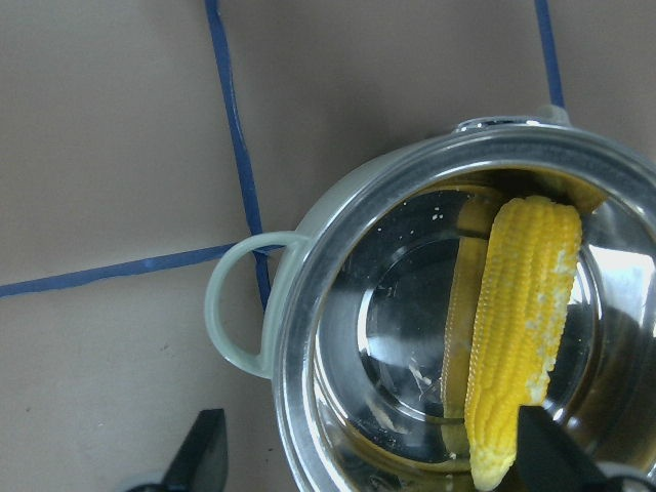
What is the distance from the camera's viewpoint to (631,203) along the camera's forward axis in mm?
243

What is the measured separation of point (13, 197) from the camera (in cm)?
33.2

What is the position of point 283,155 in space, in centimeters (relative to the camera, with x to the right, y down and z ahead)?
(-3.5, -6.8, 34.9)

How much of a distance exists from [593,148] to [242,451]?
310 mm

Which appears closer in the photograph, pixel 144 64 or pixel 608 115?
pixel 144 64

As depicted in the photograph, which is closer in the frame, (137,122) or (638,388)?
(638,388)

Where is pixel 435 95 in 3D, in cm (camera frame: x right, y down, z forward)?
(7.8, -11.4, 35.6)

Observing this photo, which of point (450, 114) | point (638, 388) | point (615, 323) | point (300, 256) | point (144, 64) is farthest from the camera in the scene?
point (450, 114)

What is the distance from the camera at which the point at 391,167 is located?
21.8 centimetres

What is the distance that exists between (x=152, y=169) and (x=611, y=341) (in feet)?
1.088

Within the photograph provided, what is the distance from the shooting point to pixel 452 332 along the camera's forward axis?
1.087ft

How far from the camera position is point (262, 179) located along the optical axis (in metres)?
0.348

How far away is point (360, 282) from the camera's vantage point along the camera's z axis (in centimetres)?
31.5

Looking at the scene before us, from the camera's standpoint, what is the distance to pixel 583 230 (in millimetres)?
285

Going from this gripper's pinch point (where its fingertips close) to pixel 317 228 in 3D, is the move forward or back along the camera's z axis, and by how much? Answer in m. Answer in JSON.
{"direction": "forward", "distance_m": 0.058}

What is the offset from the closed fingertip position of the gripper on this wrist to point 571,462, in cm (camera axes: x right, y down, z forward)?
(4.4, -0.7, -4.9)

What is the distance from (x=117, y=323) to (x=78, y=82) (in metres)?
0.172

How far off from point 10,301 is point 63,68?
0.555 feet

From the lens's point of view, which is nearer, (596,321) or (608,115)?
(596,321)

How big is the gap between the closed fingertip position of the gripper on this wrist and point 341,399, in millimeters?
149

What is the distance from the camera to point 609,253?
0.288 meters

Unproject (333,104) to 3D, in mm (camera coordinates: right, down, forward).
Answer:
(2, -106, 350)

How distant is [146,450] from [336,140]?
271 millimetres

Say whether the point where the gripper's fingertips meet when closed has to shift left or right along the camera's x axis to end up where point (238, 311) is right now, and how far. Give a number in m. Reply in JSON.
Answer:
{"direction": "left", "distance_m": 0.081}

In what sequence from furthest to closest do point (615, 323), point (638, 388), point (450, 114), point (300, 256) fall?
point (450, 114)
point (615, 323)
point (638, 388)
point (300, 256)

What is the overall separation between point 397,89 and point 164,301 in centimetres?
23.2

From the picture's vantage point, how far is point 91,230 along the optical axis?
339mm
